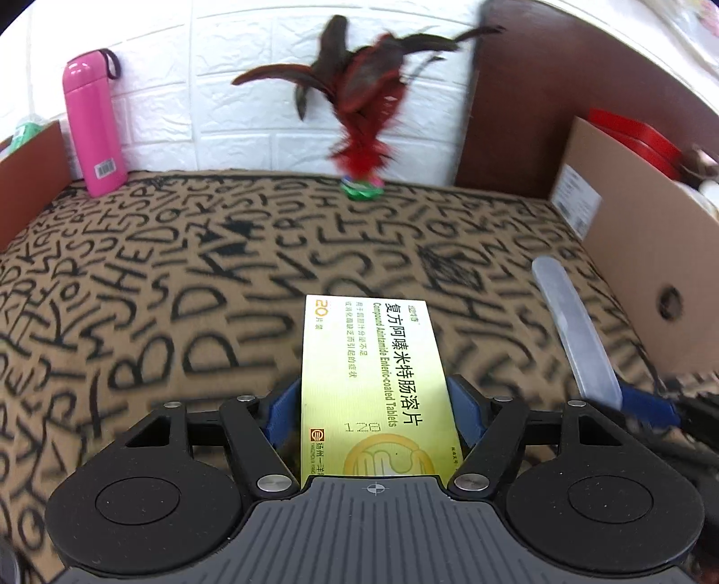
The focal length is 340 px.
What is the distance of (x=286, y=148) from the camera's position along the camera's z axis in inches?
14.28

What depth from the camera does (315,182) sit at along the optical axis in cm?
33.5

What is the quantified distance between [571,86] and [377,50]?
0.299 metres

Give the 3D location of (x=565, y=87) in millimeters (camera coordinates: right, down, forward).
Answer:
(224, -253, 281)

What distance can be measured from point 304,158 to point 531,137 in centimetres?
27.6

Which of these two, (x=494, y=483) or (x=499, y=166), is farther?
(x=499, y=166)

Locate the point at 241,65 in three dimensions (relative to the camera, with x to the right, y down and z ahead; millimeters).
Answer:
(-147, -268, 284)

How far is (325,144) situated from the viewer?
0.361 m

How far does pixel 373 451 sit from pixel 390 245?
0.176 metres

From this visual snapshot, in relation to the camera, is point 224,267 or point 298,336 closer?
point 298,336

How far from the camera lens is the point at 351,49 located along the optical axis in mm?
281

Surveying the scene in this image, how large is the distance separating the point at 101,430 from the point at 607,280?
394 mm

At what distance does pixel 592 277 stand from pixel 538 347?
0.396 feet

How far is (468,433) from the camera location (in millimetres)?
111

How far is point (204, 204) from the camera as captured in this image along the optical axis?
29.0 cm

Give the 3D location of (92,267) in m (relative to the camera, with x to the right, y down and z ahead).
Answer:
(-0.234, -0.031, 0.206)

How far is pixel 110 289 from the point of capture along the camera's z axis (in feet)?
0.631

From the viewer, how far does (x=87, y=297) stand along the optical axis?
0.603ft

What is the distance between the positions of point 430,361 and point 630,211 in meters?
0.239

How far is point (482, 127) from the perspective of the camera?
330 millimetres

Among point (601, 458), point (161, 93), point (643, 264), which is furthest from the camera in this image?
point (161, 93)

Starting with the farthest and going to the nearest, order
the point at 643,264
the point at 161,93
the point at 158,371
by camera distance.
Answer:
the point at 161,93
the point at 643,264
the point at 158,371

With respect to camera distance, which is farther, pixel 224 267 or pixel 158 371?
pixel 224 267
